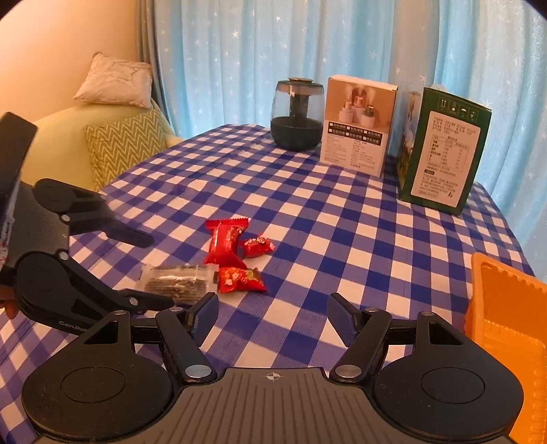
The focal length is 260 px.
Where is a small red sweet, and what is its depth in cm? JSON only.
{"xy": [255, 247], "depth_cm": 28.9}
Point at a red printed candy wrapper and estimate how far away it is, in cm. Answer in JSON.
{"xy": [226, 232], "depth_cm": 27.9}
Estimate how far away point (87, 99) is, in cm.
90.1
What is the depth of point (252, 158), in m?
0.52
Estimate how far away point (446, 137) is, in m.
0.31
